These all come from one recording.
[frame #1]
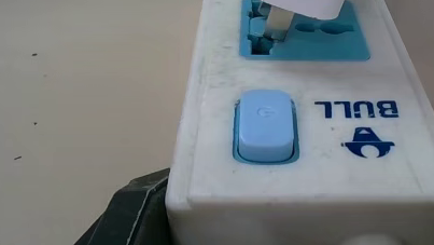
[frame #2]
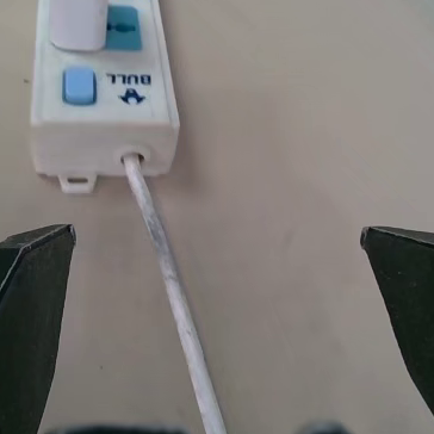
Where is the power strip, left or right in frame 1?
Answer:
Right
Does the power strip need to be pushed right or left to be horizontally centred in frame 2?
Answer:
Right
